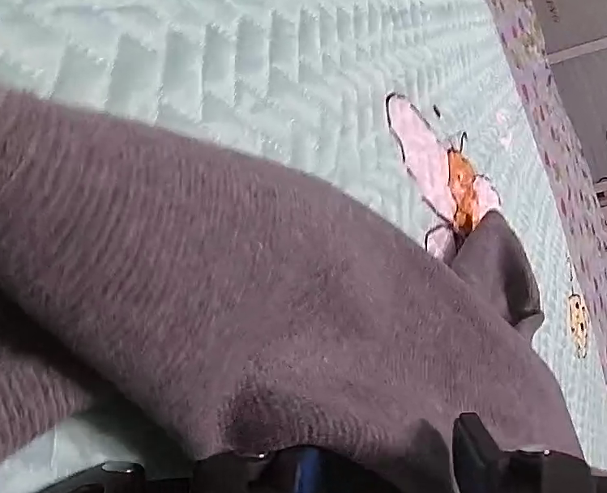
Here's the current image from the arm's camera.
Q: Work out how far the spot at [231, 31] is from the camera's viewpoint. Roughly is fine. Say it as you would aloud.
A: Nineteen centimetres
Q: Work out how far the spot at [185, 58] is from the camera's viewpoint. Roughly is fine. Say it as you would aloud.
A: Seventeen centimetres
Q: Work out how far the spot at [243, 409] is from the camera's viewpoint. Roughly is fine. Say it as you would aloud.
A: Thirteen centimetres
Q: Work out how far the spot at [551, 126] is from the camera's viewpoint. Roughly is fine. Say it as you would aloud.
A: Ninety-four centimetres
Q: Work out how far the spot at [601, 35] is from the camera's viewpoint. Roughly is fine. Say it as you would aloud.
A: One hundred ninety-five centimetres
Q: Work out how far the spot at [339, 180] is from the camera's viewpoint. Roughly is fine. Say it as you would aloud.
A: Twenty-three centimetres
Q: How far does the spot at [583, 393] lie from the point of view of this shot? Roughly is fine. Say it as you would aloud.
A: Fifty-nine centimetres
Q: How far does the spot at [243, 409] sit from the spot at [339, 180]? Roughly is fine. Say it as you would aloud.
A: Twelve centimetres
